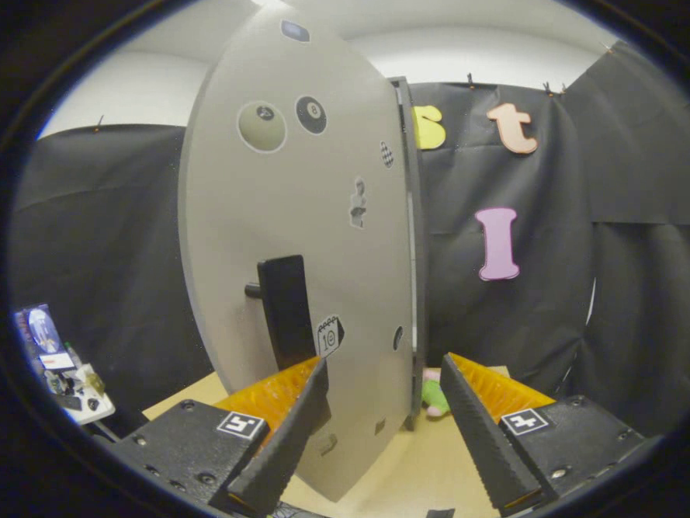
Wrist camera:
Prompt: Looking at this photo, what's the depth of the point at (547, 363)?
A. 73.7 centimetres
B. 142.7 centimetres
Response: A

Prompt: Q: distance between the point at (431, 337) and the point at (465, 134)?
A. 88.5 centimetres
B. 57.1 centimetres
C. 137.2 centimetres
Response: A

Prompt: Give me the depth of the point at (584, 332).
A. 31.1 centimetres
B. 64.1 centimetres
Response: B

